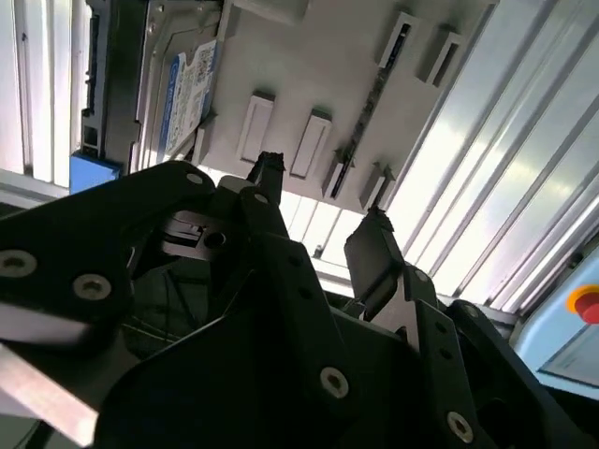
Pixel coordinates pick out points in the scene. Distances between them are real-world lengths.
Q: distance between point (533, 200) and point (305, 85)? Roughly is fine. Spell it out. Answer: Twenty-three centimetres.
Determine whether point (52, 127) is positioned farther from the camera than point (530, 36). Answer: Yes.
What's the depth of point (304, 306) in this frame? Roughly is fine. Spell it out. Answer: Eight centimetres.
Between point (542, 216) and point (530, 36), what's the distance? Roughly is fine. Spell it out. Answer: Sixteen centimetres.
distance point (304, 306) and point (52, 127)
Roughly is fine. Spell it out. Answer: Thirty-three centimetres.
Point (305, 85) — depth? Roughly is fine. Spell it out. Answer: Twenty-eight centimetres.
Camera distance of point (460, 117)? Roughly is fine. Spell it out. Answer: Thirty centimetres.
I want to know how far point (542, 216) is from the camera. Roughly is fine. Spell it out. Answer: Thirty-four centimetres.
